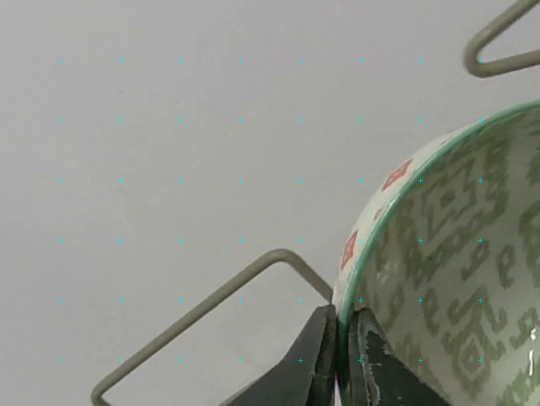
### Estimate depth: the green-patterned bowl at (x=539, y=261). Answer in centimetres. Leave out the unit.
19.7

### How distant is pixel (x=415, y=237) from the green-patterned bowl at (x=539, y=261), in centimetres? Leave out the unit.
5.2

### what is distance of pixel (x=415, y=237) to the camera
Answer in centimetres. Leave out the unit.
18.2

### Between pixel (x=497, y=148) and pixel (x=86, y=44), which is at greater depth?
pixel (x=86, y=44)

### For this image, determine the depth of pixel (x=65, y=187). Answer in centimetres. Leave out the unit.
39.7

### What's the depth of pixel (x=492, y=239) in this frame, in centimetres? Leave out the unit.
19.5

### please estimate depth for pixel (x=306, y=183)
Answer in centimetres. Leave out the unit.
38.2

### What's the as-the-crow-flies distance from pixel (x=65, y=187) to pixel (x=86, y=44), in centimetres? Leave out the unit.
9.4

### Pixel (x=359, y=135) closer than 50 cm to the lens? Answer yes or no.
yes

